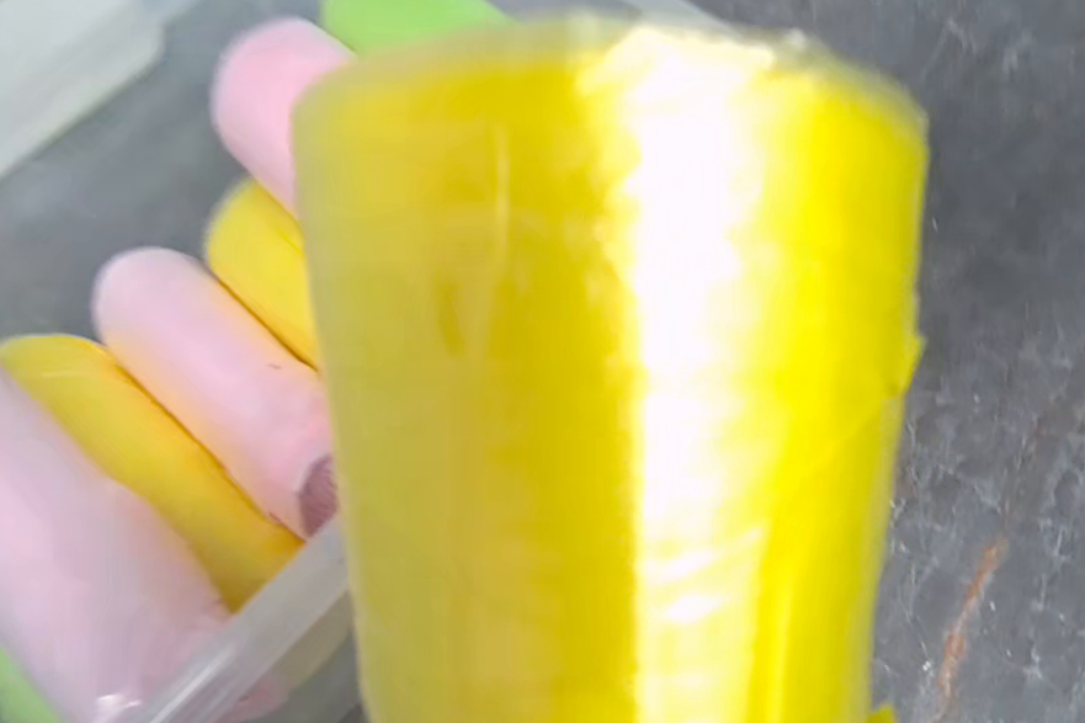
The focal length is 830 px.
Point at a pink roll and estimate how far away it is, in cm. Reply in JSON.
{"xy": [189, 340], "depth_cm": 28.0}
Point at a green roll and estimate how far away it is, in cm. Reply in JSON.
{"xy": [394, 1], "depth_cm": 28.1}
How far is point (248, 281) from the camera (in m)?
0.288
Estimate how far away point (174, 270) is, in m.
0.300
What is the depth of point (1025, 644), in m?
0.270
